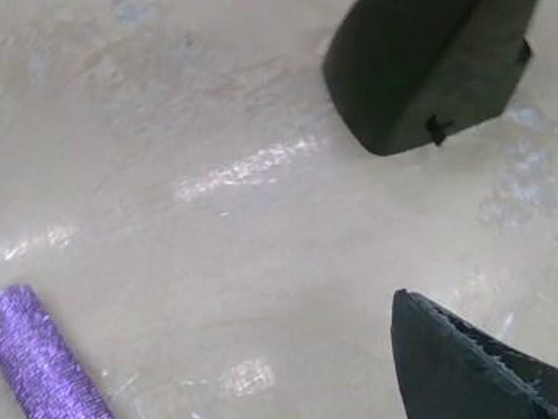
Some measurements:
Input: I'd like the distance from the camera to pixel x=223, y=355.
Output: about 40.2 cm
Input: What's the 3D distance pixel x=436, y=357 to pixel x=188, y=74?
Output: about 37.4 cm
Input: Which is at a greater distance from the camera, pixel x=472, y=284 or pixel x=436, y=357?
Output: pixel x=472, y=284
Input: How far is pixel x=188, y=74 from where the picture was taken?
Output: about 46.3 cm
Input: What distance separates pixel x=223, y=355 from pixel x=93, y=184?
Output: about 13.7 cm
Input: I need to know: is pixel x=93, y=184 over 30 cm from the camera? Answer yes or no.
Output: yes
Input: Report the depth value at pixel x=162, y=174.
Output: about 43.6 cm
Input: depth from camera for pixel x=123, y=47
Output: about 46.4 cm
